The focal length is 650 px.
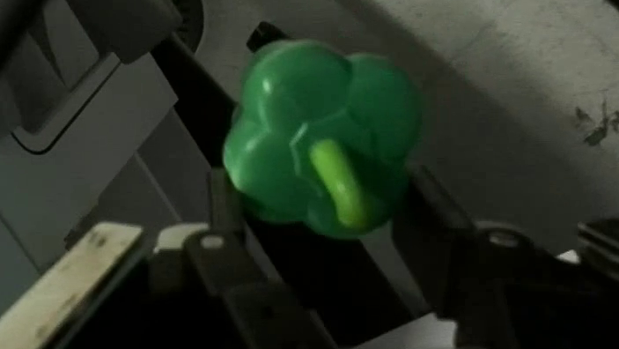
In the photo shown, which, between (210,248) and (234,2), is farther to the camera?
(234,2)

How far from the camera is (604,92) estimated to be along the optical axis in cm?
105.7

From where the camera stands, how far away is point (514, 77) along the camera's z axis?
1.059 m

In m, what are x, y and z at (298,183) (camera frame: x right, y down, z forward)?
(-0.003, 0.002, 0.151)

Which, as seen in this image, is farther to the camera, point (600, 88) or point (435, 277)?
point (600, 88)

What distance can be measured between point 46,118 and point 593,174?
0.954 meters

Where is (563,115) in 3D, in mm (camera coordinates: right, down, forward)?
(390, -93, 1075)

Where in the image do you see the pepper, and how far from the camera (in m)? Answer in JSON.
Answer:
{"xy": [304, 117], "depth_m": 0.148}

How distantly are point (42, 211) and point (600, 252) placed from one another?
0.274 meters

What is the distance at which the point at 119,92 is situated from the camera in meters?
0.469

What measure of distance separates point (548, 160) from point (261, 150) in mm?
1030

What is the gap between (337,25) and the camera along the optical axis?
1048mm

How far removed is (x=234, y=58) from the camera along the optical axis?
1080 mm

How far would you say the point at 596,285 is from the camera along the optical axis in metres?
0.128

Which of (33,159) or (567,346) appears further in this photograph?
(33,159)

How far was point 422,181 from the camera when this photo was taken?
0.161 m

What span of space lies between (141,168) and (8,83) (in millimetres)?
154

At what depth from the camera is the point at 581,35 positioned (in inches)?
40.47
